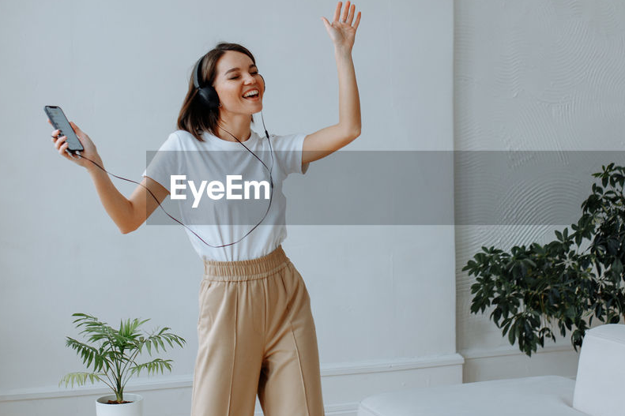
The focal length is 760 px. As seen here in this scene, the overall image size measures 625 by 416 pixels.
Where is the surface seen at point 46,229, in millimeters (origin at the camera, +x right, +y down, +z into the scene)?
(-1150, 92, 3265)

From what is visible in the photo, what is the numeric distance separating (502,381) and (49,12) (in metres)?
2.40

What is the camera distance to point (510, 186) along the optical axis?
398 cm

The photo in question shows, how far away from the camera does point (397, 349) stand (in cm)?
369

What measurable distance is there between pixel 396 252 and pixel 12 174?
5.85ft

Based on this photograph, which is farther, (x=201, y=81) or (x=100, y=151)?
(x=100, y=151)

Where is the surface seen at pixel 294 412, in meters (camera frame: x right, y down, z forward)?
(-0.05, 0.50, 1.88)

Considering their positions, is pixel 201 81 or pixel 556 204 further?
pixel 556 204

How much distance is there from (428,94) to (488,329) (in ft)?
4.11

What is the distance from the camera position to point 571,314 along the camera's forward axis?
11.2 ft

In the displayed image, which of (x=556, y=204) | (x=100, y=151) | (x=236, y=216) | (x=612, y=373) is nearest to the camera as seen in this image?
(x=236, y=216)

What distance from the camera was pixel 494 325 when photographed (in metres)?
3.94

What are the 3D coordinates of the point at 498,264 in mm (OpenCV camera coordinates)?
(852, 260, 3520)

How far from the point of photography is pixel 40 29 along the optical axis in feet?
10.6

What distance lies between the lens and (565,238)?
11.9 feet

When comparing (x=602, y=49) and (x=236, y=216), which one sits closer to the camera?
(x=236, y=216)

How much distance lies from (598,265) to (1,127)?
277 cm

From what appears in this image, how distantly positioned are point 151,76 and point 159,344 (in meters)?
1.19

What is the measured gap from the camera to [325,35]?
3.58m

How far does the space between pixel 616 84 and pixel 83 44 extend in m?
2.80

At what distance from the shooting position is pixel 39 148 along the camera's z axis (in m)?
3.25

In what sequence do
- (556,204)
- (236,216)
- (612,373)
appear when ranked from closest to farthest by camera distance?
(236,216)
(612,373)
(556,204)

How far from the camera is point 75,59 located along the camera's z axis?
10.7ft
